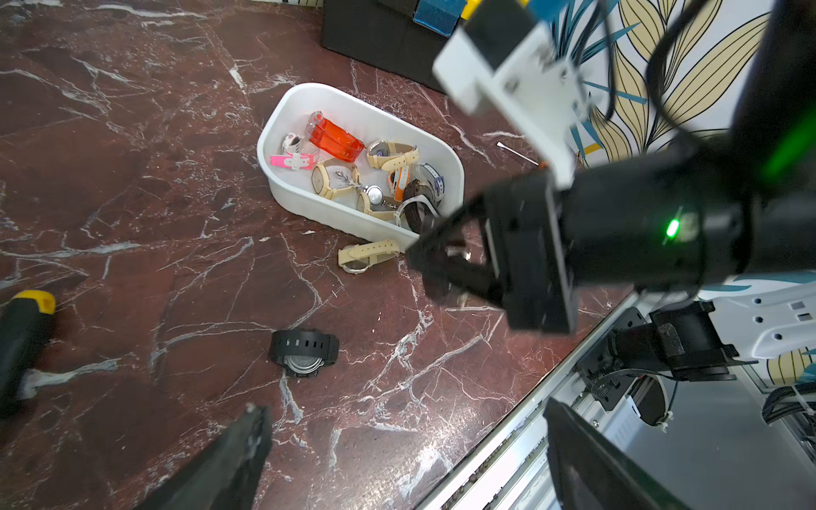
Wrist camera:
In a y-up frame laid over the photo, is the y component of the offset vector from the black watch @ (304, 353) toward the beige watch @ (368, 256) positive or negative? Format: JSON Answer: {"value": "positive"}
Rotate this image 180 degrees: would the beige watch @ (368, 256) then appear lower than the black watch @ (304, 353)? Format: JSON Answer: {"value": "yes"}
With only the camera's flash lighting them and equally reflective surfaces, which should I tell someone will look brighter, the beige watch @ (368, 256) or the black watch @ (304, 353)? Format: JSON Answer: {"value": "the black watch"}
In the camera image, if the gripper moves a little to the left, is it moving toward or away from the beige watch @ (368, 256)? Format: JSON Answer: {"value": "toward"}
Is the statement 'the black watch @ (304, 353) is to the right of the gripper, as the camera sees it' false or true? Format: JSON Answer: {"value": "false"}
